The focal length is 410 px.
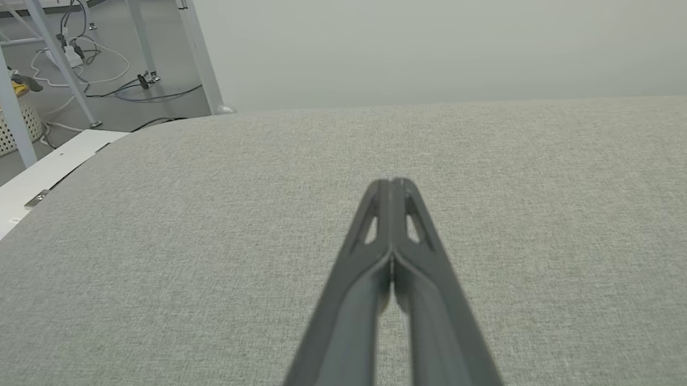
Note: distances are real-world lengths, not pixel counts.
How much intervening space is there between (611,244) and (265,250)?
236 mm

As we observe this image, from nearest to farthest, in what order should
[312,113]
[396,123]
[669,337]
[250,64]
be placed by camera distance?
[669,337] < [396,123] < [312,113] < [250,64]

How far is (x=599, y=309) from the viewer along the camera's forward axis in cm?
22.5

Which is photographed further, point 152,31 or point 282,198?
point 152,31

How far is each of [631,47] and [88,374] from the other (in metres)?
0.772

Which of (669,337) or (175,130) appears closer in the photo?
(669,337)

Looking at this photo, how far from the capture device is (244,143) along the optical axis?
424mm

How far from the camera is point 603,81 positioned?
63.0 centimetres

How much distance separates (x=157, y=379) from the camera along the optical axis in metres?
0.238

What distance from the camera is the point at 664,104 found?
40.9cm

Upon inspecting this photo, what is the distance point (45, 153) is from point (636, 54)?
1513mm

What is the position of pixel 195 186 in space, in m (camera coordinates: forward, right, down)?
(0.372, -0.131, -0.007)

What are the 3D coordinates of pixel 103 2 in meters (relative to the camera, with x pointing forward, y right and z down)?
(2.797, -1.665, -1.324)

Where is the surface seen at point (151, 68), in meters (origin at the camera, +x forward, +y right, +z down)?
(1.605, -0.753, -0.494)

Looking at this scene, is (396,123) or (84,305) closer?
(84,305)

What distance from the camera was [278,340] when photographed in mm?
243

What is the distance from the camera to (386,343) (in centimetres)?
22.8

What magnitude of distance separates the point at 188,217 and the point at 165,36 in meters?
2.067

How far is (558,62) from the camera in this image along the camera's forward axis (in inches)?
24.48

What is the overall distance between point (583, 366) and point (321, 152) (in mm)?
266

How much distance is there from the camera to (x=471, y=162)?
1.124 ft

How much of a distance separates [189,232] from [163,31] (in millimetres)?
2183

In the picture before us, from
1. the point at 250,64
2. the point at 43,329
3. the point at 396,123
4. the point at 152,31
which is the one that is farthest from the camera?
the point at 152,31
